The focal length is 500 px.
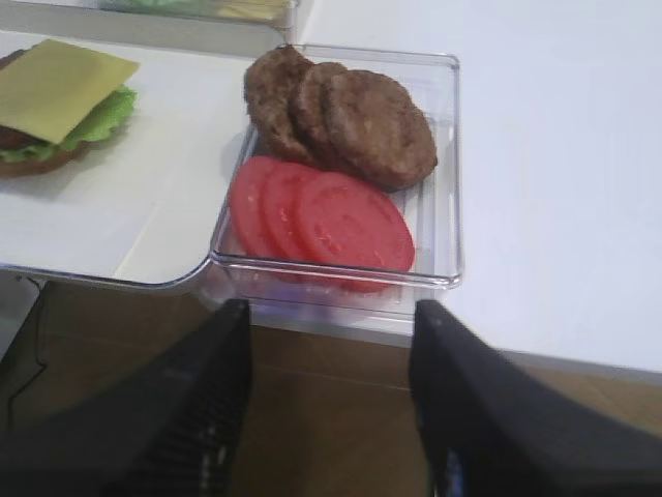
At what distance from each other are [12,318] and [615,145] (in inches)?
50.70

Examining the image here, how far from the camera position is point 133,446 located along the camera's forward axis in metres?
0.057

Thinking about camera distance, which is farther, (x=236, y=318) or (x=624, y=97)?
(x=624, y=97)

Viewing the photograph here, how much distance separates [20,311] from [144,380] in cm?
135.2

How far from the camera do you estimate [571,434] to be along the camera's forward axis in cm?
6.3

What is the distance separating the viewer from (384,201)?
12.79 inches

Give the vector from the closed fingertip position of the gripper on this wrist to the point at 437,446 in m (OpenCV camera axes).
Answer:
(0.020, 0.016, -0.024)

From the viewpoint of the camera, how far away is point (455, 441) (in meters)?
0.086

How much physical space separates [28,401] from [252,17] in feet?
3.505

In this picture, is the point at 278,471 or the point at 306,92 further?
the point at 278,471

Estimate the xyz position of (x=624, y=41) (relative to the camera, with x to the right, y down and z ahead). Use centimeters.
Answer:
(26.6, -17.5, 46.6)

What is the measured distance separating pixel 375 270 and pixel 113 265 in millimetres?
164

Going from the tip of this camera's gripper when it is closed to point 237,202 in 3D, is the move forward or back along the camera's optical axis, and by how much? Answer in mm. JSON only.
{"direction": "forward", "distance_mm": 155}

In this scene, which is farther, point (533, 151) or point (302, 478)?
point (302, 478)

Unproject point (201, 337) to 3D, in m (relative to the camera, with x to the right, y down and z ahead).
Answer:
(-0.025, 0.020, 0.097)

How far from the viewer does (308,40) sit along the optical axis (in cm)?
45.7

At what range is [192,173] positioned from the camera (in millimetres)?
358

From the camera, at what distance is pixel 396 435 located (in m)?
1.071

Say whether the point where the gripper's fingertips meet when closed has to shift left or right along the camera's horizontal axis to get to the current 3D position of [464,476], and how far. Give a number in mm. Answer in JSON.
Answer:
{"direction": "right", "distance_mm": 21}

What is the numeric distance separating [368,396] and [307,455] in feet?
0.584

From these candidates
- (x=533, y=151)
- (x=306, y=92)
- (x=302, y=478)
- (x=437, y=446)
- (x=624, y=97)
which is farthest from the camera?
(x=302, y=478)

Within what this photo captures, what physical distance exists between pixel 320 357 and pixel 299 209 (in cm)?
93.8

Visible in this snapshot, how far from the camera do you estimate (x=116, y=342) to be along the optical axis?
3.923ft

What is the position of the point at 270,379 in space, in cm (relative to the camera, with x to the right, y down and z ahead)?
(-14.4, 33.1, 114.5)

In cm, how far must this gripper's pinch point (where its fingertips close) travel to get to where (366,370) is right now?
107.4

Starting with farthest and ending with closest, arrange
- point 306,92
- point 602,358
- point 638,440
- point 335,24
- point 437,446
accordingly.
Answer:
point 335,24, point 306,92, point 602,358, point 437,446, point 638,440

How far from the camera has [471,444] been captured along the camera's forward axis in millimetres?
76
